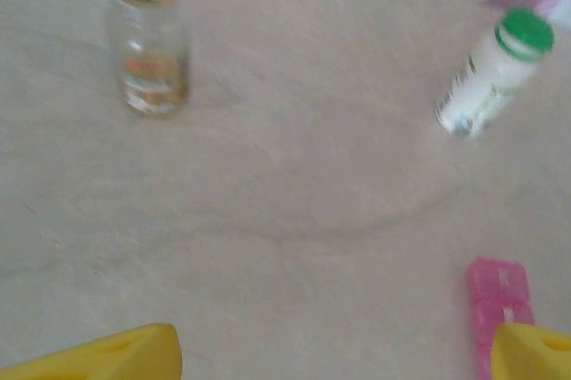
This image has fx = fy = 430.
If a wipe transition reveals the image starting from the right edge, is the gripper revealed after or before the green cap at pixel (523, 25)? after
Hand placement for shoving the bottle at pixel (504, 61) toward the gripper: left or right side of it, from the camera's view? right
